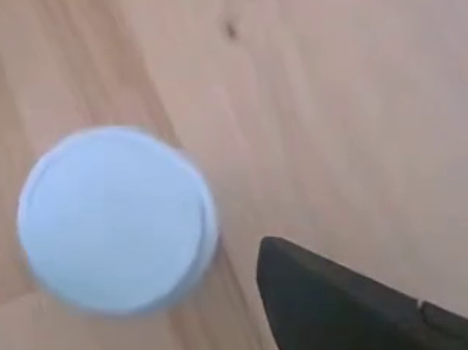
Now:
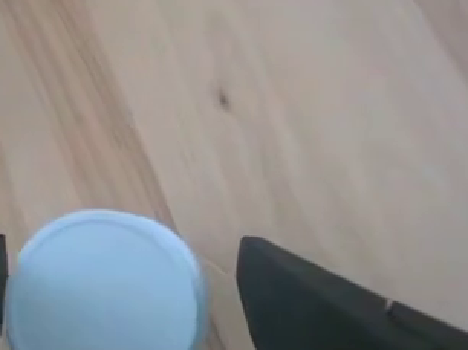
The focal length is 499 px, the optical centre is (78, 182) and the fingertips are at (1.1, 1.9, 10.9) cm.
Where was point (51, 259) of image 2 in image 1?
[60, 179]
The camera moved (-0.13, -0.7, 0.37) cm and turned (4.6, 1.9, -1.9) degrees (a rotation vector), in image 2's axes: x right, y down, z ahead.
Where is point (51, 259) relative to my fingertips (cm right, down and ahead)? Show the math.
Match in image 1: (60, 179)
Lens distortion: small
Without the rotation = (60, 179) rotated by (-4.6, -1.9, 1.9) degrees = (43, 218)
Shift in y = 218 - 259 = -41 px
Pixels from centre = 218 - 182 = 36 px
Depth = (focal length * move down - pixels from centre * move ahead) / shift = (499 * (-0.7) - 36 * 0.37) / (-41) = (-349.3 - 13.32) / (-41) = -362.62 / (-41) = 8.8 cm
Right of the camera = (x - centre x) * depth / focal length = (51 - 78) * 8.8 / 499 = -0.5 cm
Down from the camera = (y - centre y) * depth / focal length = (259 - 182) * 8.8 / 499 = 1.4 cm
From the fingertips = (right, down, depth) - fingertips = (-0.5, 1.4, 8.8) - (1.1, 1.9, 10.9) = (-1.6, -0.5, -2.1) cm
Between the fingers? maybe
